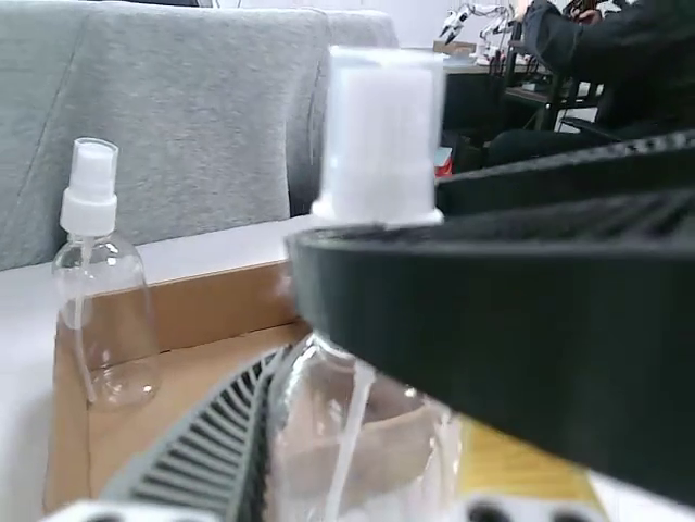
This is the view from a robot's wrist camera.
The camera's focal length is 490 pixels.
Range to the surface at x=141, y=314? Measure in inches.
10.5
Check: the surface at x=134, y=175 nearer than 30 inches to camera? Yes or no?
yes
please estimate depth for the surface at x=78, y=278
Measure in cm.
24.7
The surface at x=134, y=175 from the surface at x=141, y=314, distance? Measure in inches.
7.2
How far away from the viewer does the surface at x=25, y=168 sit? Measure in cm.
36.5
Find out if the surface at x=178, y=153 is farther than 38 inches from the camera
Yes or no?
no
